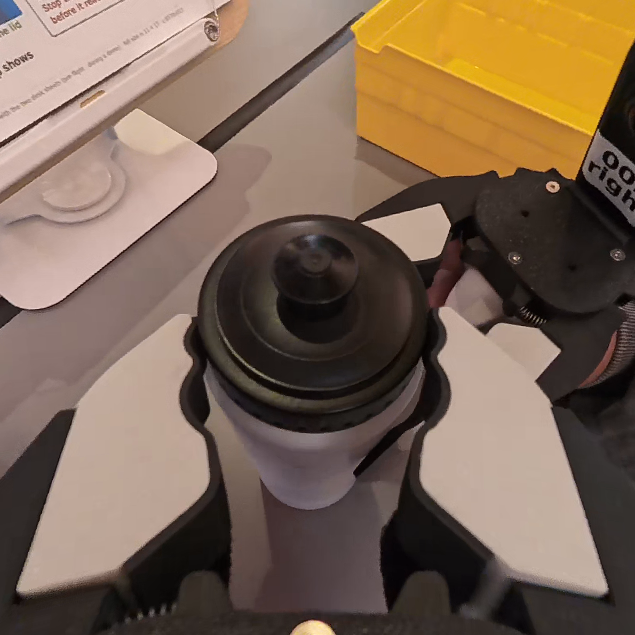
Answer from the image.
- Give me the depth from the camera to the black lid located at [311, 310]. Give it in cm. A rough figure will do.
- Close to 11 cm.
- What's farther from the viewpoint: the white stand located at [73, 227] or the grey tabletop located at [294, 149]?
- My answer is the grey tabletop.
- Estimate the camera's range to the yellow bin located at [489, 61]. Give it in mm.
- 517 mm from the camera.
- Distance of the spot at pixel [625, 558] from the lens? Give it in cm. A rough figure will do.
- Its depth is about 6 cm.
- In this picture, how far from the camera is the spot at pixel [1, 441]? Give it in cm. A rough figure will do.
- It's roughly 30 cm from the lens.
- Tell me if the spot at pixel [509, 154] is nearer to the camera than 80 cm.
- yes
